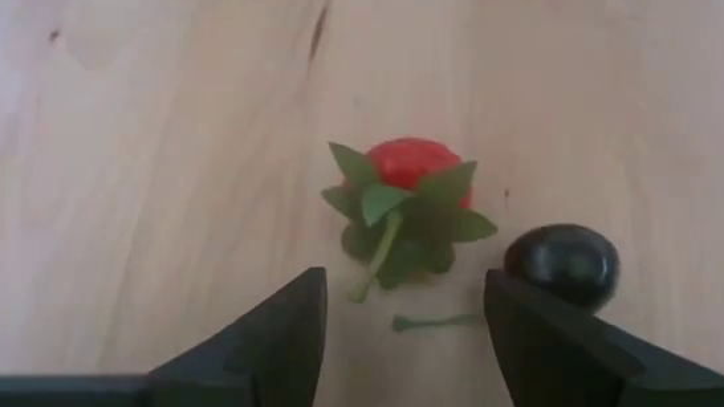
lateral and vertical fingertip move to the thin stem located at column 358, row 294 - 13 millimetres to the left; 1 millimetre up.
